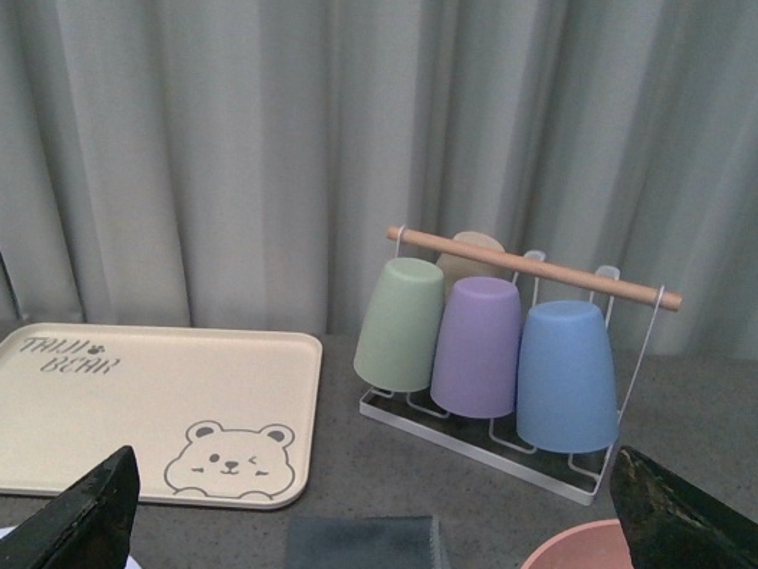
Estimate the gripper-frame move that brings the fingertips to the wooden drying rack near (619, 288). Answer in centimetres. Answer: 23.2 centimetres right, then 12.8 centimetres down, then 33.7 centimetres forward
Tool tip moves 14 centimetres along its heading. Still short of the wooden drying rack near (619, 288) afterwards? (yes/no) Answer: yes
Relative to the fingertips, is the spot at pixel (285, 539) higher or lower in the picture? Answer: lower
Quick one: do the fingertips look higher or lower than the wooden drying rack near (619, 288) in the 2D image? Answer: lower
